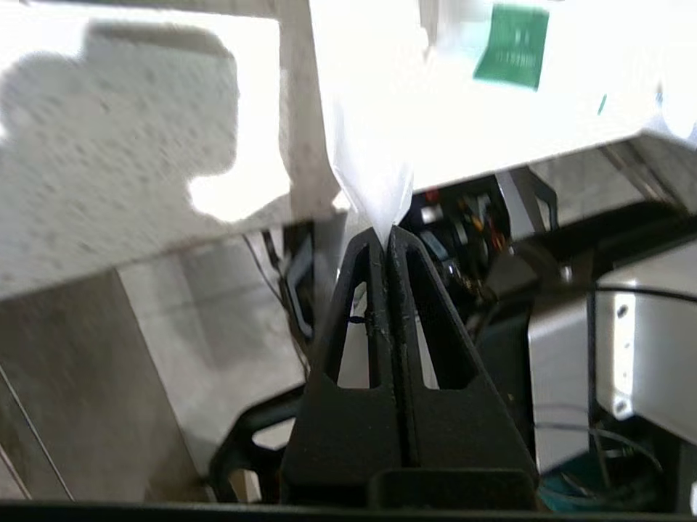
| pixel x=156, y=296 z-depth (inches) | 41 |
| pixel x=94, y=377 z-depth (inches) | 28 |
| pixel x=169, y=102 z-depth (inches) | 6 |
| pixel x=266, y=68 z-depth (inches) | 7 |
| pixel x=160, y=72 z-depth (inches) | 6 |
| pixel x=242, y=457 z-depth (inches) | 12 |
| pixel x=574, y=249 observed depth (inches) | 16 |
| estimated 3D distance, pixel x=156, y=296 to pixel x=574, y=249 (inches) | 36 |
